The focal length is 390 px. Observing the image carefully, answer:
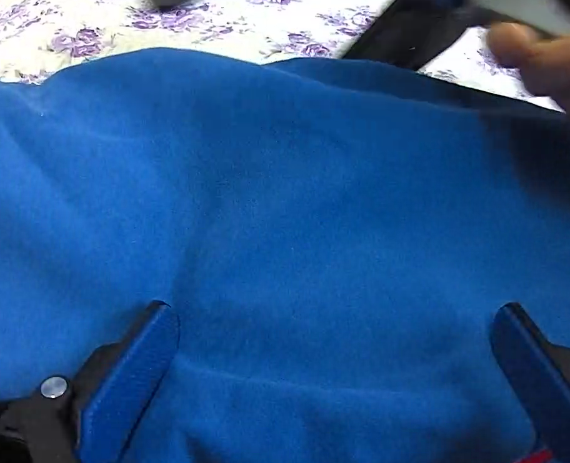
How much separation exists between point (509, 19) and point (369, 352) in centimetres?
13.1

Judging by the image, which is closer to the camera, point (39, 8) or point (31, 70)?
point (31, 70)

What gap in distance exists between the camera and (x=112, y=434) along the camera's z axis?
2.74 inches

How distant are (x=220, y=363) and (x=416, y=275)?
65 mm

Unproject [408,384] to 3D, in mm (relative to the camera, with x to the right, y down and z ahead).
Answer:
(33, 43, 97)

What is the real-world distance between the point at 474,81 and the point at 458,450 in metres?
0.25

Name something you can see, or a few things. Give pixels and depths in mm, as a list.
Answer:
- blue pants (278, 196): 123 mm

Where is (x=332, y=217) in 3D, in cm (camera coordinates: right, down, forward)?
(1.5, -0.4, 12.3)

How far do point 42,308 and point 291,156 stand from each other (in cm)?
9.4

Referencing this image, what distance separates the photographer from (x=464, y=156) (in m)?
0.14

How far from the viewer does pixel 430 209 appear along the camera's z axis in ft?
0.42

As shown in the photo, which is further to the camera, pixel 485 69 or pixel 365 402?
pixel 485 69

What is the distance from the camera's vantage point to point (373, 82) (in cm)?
14.8

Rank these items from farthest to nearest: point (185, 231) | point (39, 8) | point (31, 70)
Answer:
point (39, 8) > point (31, 70) > point (185, 231)

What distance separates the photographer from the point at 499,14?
0.11 meters

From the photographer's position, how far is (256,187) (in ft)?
0.41

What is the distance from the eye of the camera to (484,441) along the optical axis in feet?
0.28

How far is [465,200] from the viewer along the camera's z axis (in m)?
0.13
